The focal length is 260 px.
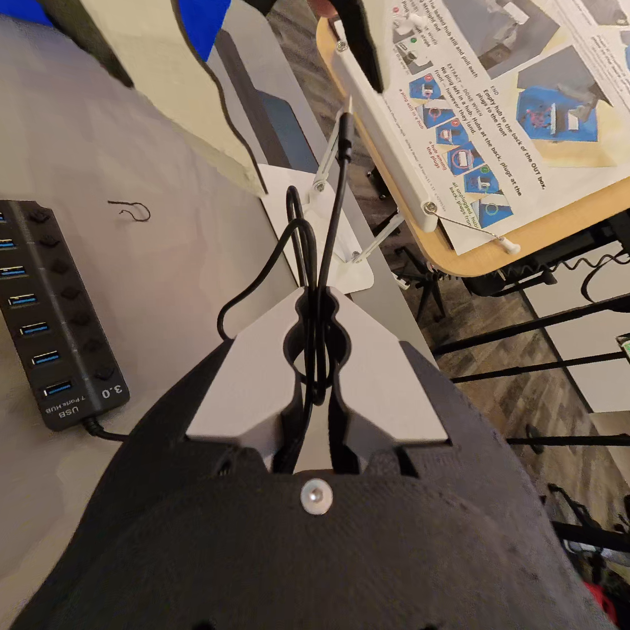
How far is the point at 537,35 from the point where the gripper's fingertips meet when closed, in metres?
0.36

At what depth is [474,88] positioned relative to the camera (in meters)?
0.26

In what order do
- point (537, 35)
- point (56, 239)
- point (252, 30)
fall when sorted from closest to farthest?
point (56, 239) < point (537, 35) < point (252, 30)

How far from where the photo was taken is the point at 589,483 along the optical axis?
2.74 m

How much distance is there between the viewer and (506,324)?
118.39 inches

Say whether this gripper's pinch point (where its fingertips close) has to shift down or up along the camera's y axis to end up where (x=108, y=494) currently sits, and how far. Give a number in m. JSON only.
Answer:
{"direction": "down", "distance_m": 0.051}

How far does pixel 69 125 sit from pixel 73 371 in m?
0.25

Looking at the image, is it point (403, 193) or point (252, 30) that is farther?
point (252, 30)

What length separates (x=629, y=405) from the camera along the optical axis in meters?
3.18

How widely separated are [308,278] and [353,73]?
258 millimetres

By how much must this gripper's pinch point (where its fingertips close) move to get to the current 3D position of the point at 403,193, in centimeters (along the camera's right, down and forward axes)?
(8.8, -10.6, 11.1)

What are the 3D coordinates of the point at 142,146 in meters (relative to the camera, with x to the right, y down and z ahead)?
(-0.196, -0.191, 0.300)

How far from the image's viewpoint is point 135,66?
0.08 metres

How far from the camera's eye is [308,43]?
2.67 metres

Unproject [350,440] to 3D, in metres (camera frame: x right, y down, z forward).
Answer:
(0.010, 0.034, 0.072)

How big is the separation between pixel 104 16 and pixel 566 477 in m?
3.77

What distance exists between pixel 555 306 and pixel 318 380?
4529 millimetres

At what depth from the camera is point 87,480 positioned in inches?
7.18

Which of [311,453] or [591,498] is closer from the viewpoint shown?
[311,453]

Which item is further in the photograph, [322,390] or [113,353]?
[113,353]

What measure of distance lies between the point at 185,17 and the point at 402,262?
2016 mm

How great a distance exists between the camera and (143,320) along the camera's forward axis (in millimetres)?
237

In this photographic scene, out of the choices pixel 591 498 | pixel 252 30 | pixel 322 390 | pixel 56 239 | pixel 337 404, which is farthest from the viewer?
pixel 591 498

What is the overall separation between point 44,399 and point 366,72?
25.8cm

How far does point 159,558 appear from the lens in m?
0.04

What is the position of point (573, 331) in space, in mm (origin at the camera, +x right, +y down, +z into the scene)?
(3290, 211, 3361)

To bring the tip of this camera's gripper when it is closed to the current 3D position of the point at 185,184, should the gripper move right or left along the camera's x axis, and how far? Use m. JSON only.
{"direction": "left", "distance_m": 0.154}
